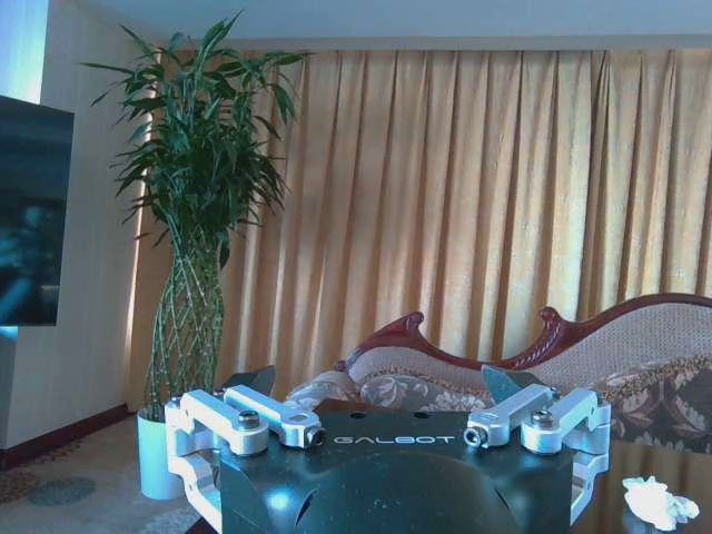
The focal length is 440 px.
[request] How far does the wad at x=656, y=502 lie from the point of view of this shot? Use a full sentence.
[reply] From the lens, the wad at x=656, y=502 is about 0.46 m away.
[request] Work out how far point x=215, y=276 is from the camera's viewpoint. Tell me briefly.
[reply] Point x=215, y=276 appears at a camera distance of 2.05 m.
[request] What's the range from the camera to point x=359, y=215? Use a full sentence.
[reply] From the look of it, point x=359, y=215 is 2.57 m from the camera.
